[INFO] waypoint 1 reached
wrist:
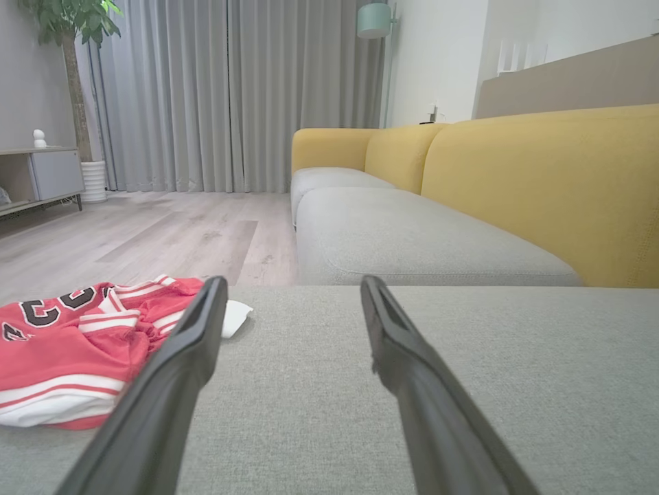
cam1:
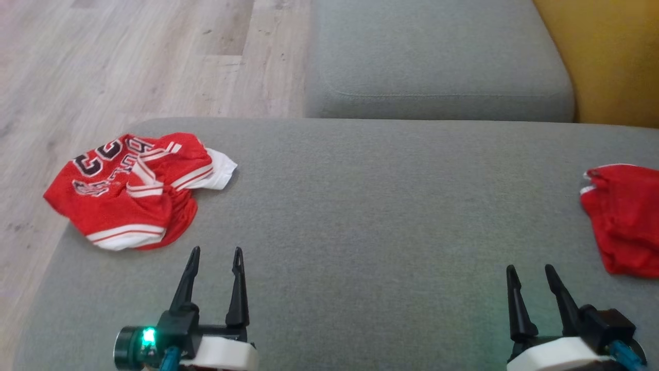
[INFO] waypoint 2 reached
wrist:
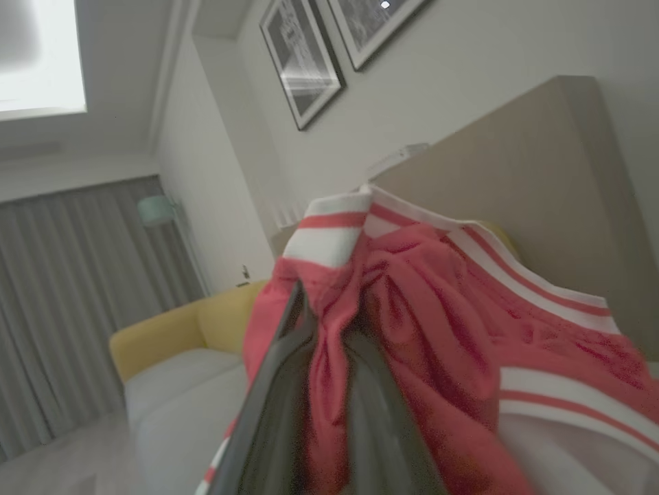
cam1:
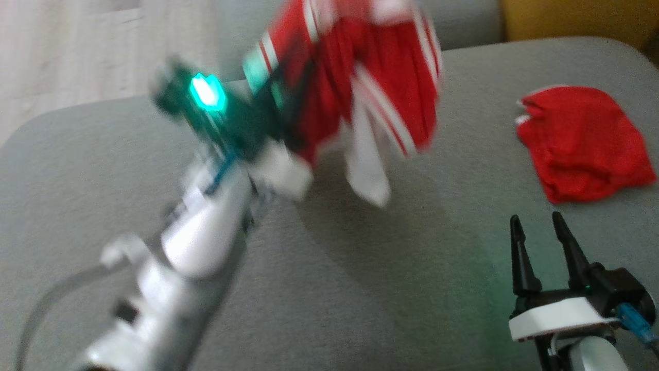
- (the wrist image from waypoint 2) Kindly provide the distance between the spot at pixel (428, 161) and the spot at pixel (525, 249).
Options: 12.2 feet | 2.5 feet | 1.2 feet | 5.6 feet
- 1.2 feet
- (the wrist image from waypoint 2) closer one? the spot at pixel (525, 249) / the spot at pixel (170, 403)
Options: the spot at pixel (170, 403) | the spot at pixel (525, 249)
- the spot at pixel (525, 249)
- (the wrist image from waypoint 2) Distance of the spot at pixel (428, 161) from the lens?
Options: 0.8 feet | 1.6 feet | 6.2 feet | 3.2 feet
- 3.2 feet
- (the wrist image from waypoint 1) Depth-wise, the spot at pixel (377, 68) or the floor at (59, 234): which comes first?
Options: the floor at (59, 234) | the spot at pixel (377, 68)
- the floor at (59, 234)
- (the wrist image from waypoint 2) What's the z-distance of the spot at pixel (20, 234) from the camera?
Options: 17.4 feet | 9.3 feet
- 9.3 feet
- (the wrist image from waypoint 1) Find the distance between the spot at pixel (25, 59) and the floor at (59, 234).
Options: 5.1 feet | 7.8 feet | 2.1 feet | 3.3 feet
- 5.1 feet
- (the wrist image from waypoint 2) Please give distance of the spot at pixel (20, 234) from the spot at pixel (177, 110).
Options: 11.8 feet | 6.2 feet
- 6.2 feet
